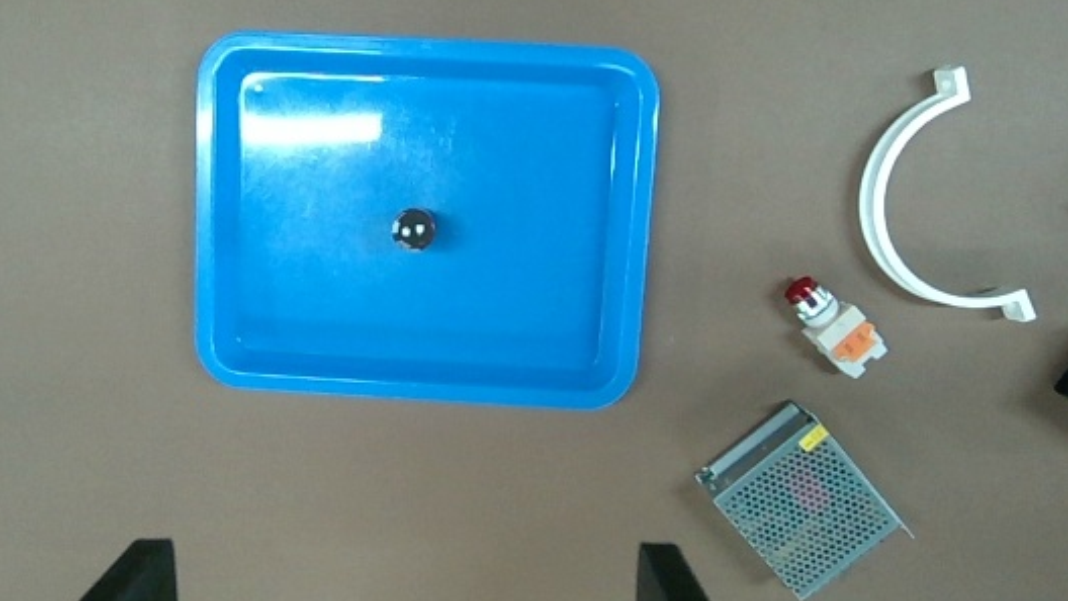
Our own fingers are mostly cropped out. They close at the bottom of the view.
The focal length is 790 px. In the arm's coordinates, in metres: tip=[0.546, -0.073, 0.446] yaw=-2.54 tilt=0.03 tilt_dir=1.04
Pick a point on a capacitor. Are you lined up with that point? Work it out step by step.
Capacitor: pixel (415, 225)
Spot straight below the gripper: (458, 311)
Gap right in the picture ≈ -0.027 m
Gap up in the picture ≈ 0.068 m
Picture right, in the arm's axes = (cos(yaw), sin(yaw)) = (cos(-2.54), sin(-2.54)) = (-0.824, -0.566)
Picture up, in the arm's axes = (-sin(yaw), cos(yaw)) = (0.566, -0.824)
Move = gap right × picture right + gap up × picture up = -0.027 × (-0.824, -0.566) + 0.068 × (0.566, -0.824) = (0.061, -0.041) m
Goal = tip + move = (0.546, -0.073) + (0.061, -0.041) = (0.607, -0.114) m
Distance to move = √(0.061² + (-0.041)²) = 0.073 m
Lined up (within 0.02 m)? 0.073 ≥ 0.02, so no
